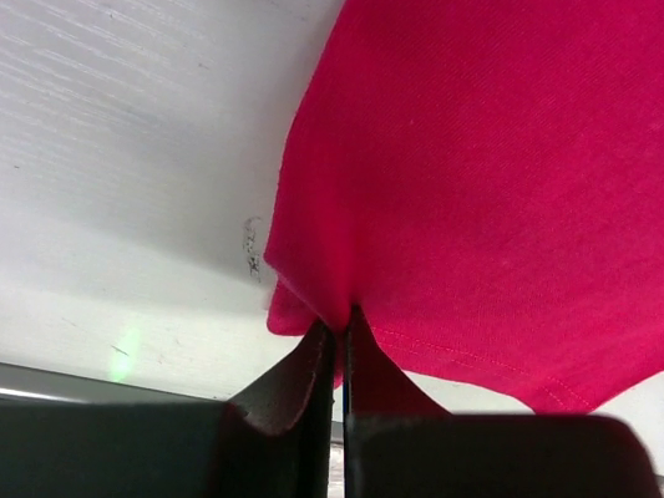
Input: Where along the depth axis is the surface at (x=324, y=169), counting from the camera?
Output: 9.7 centimetres
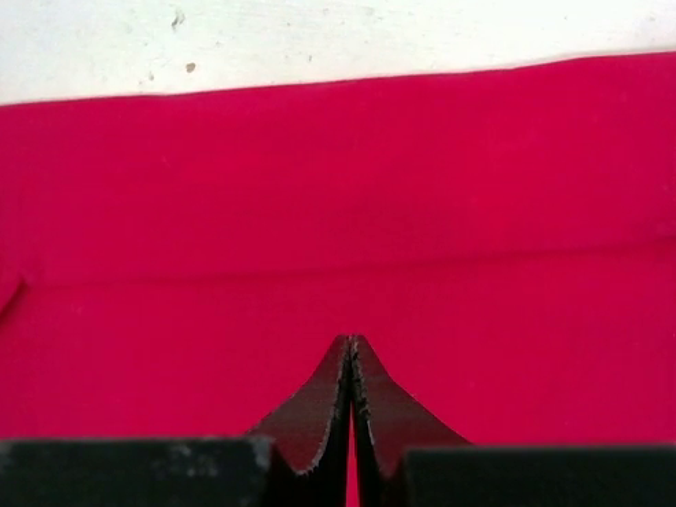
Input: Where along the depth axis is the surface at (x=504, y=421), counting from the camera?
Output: 30.7 centimetres
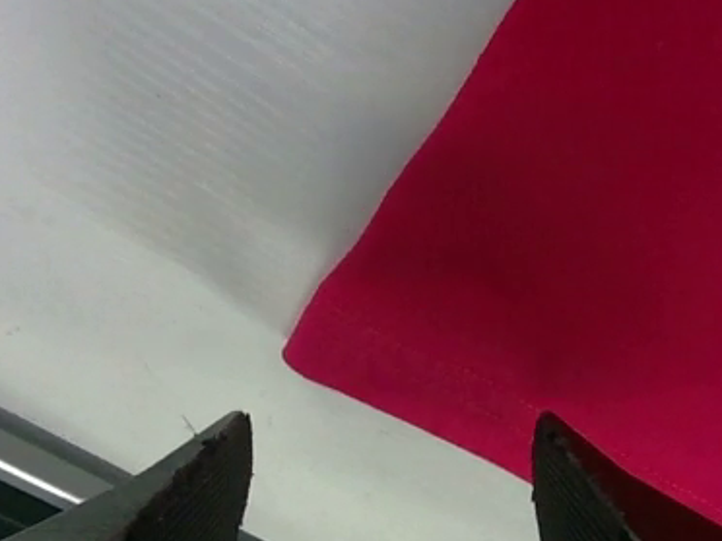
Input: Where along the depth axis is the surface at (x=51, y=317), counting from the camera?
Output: 18.7 centimetres
